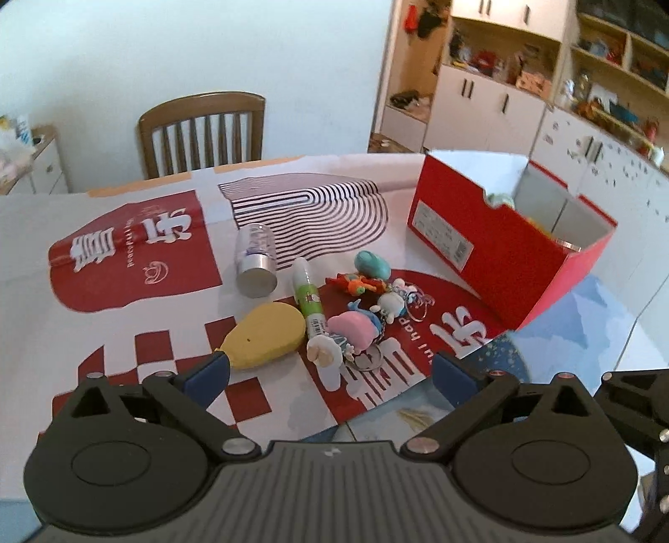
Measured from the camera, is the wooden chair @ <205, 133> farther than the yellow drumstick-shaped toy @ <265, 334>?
yes

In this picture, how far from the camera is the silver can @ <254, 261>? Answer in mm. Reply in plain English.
From where the picture was taken, the silver can @ <254, 261> is about 276 mm away.

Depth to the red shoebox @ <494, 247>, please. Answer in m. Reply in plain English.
From where the picture was taken, the red shoebox @ <494, 247> is about 0.302 m away.

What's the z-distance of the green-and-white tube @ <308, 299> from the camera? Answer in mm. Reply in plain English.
Looking through the camera, the green-and-white tube @ <308, 299> is about 279 mm away.

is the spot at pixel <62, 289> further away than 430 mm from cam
no

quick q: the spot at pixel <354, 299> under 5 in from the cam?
no

